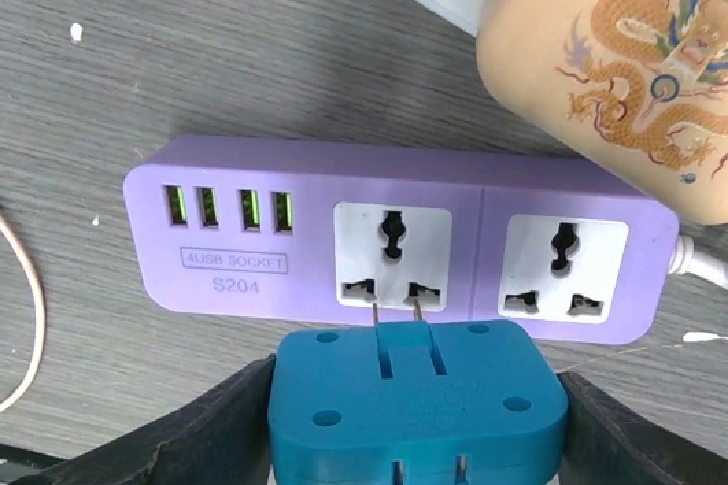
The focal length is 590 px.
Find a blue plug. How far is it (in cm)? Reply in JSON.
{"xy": [418, 406], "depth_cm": 12.4}
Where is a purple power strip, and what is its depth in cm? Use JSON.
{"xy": [225, 270], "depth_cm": 18.0}
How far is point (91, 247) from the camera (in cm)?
21.4
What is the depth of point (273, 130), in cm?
18.8
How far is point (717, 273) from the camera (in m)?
0.187
